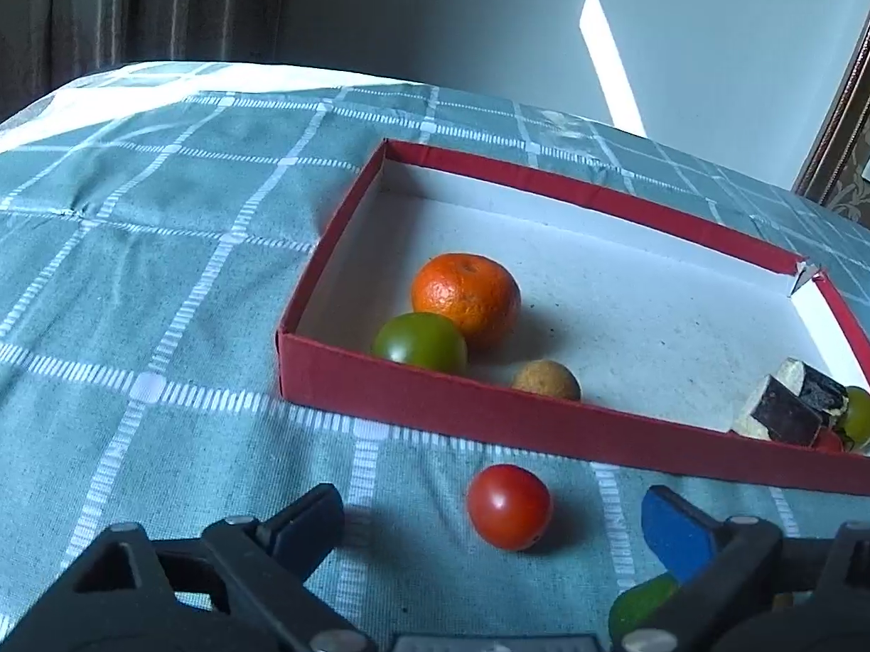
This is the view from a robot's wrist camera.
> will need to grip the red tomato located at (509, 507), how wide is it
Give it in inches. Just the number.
1.1
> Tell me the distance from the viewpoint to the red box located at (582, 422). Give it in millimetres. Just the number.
180
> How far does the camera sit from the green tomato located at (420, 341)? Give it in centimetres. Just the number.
18.0
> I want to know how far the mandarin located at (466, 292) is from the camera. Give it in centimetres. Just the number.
20.5
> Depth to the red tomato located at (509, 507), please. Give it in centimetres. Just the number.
15.0
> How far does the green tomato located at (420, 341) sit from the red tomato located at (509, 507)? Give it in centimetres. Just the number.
6.5
